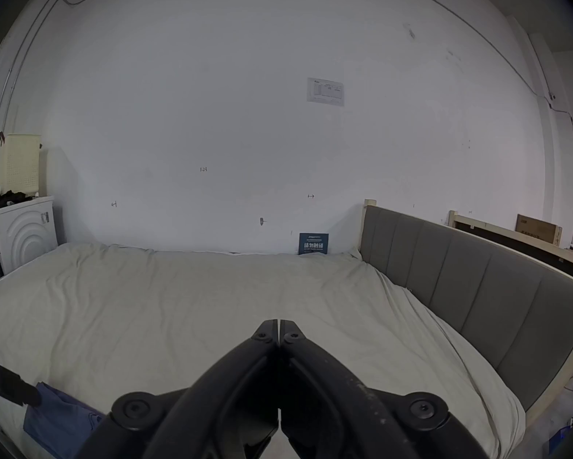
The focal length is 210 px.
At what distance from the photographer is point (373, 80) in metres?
1.041

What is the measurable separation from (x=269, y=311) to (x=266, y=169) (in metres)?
0.771

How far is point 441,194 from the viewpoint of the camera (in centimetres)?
126.1

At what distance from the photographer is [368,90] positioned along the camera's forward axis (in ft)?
3.466

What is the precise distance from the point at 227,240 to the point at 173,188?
0.440 metres

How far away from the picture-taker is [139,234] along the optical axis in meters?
1.094

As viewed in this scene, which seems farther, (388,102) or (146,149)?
(388,102)

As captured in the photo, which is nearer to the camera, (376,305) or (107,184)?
(376,305)

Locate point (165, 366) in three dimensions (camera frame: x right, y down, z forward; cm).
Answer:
(-27.1, 30.6, 34.6)

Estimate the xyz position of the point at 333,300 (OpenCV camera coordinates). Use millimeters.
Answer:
(164, 245, 676)

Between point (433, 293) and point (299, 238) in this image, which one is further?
point (299, 238)

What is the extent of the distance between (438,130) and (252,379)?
5.782 feet

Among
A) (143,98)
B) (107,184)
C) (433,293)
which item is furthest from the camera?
(107,184)

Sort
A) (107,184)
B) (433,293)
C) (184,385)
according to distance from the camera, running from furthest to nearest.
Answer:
(107,184) → (433,293) → (184,385)

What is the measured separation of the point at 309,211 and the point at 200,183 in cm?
64.6

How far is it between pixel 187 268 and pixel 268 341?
90.5 centimetres

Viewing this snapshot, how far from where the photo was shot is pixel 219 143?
3.431 ft

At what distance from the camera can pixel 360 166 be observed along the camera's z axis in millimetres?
1160

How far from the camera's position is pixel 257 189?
112.7 cm

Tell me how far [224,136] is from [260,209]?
46.5 cm

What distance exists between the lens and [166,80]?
0.904 meters

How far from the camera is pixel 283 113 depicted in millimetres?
1047

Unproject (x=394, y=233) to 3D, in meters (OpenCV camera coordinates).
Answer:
(0.469, 0.015, 0.823)
